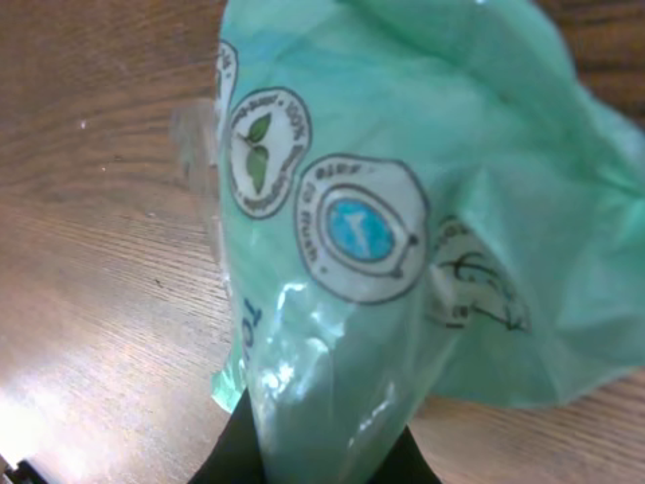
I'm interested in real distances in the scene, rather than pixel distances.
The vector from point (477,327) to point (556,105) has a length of 38 mm.
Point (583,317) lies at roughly 69 mm from the camera.
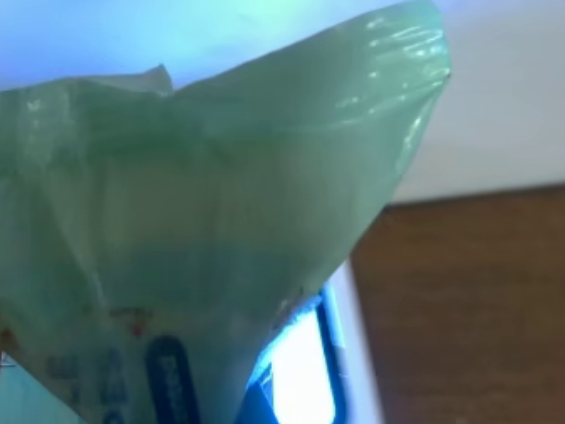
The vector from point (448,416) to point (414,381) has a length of 18 mm.
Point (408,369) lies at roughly 244 mm from the camera.
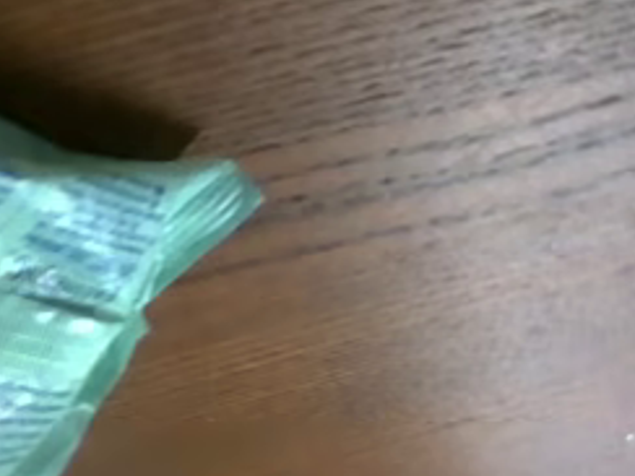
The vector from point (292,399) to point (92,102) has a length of 95 mm.
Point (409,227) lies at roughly 177 mm from the camera.
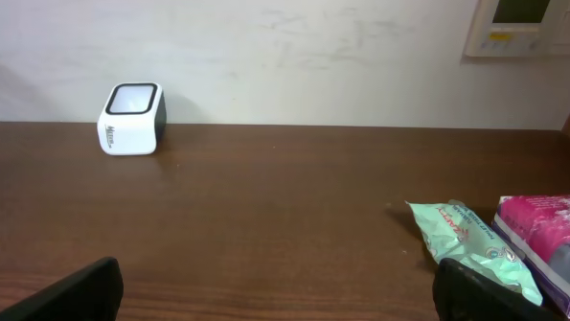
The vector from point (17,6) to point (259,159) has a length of 499 mm.
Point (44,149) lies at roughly 519 mm from the camera.
